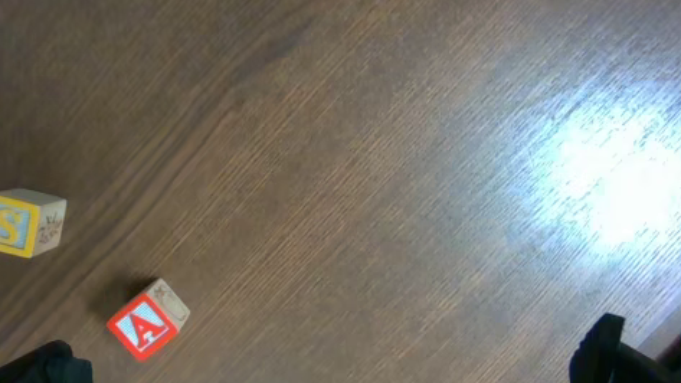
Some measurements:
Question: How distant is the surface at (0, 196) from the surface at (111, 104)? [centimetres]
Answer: 7.8

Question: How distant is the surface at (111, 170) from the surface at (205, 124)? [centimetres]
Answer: 6.3

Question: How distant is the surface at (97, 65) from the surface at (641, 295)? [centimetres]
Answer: 37.0

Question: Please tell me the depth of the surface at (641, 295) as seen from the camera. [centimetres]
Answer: 31.4

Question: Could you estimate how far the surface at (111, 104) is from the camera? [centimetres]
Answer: 26.9

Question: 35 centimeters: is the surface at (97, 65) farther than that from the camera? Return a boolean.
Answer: False

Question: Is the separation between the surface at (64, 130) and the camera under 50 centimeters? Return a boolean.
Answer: True

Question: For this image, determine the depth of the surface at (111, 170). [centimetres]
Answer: 27.2

